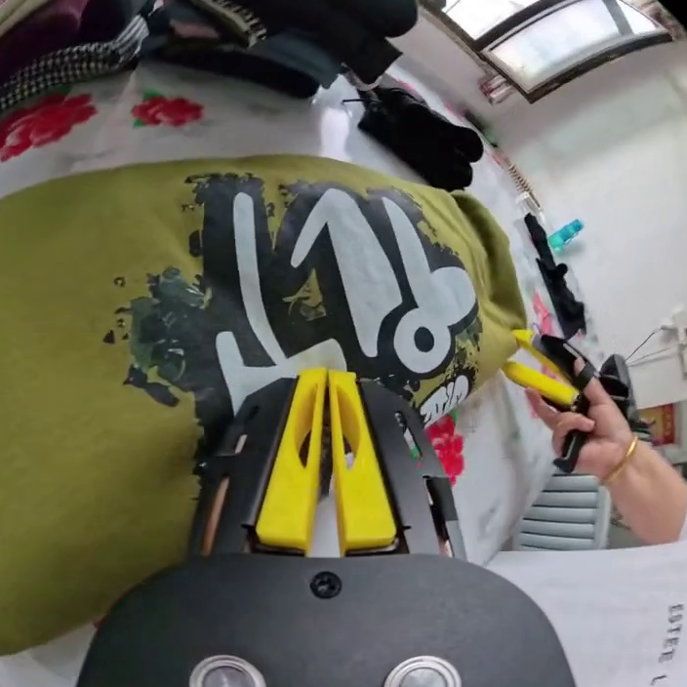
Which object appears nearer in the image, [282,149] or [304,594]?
[304,594]

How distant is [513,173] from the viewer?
1.267m

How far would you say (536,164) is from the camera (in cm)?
124.9

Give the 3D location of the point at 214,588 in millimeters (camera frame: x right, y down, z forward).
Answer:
(-26, 49, 37)

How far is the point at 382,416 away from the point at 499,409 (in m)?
0.299

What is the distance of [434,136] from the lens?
1.242ft

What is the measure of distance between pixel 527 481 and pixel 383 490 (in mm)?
408

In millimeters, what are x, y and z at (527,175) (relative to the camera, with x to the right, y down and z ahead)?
(1134, -1062, 1310)

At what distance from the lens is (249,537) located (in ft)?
0.179

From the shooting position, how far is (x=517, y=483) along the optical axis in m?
0.305

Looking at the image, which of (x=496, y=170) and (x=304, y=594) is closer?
(x=304, y=594)

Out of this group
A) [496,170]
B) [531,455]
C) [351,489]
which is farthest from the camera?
[496,170]

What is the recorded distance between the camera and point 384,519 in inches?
2.38

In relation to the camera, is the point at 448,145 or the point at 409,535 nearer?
the point at 409,535

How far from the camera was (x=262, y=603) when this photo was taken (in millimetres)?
36

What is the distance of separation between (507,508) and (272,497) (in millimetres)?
360

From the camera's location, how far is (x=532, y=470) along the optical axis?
0.346 metres

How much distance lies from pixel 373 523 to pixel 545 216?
6.204 feet

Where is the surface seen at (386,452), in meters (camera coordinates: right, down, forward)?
(0.014, 0.033, 0.080)

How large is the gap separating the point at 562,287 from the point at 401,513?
1125mm

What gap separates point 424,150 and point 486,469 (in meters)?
0.478

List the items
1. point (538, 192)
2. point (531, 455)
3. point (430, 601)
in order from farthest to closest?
1. point (538, 192)
2. point (531, 455)
3. point (430, 601)

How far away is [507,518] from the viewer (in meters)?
0.274
